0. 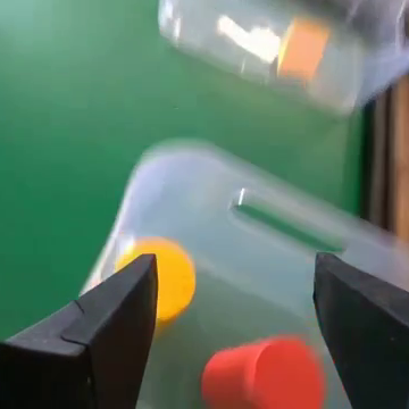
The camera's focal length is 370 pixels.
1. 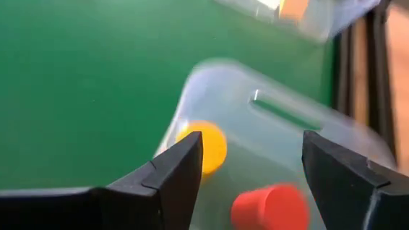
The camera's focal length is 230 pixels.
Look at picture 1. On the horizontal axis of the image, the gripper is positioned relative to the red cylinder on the left.
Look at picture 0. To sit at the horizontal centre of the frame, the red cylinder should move left.
